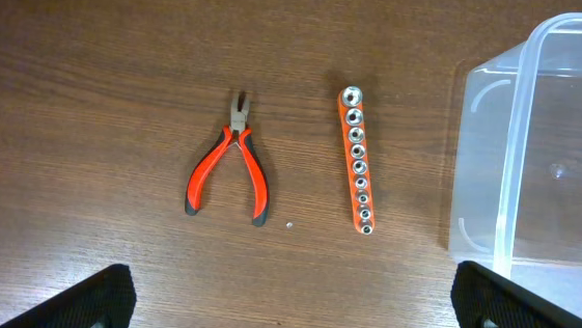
1. What's the depth of the surface at (563,186) in this frame, in inches? Roughly is fine. Tell me briefly.
11 inches, roughly.
2. quick q: the surface at (517,189) farther from cam than the surface at (165,228)? Yes or no?
no
3. Is the camera closer to the surface at (525,86) than to the surface at (175,313)? Yes or no?
yes
4. How far does the camera sit from the surface at (507,42), in inches? Roughly is fine. Tell me briefly.
I'd estimate 11 inches.
